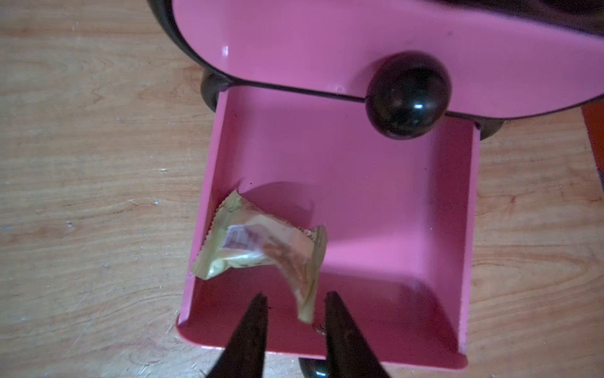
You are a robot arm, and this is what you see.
**Determine the displacement, expressed in the gripper frame, that brings the fingertips to the pink bottom drawer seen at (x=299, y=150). Roughly is fine. Spell it out.**
Zero inches to the right, two inches up, three inches forward.

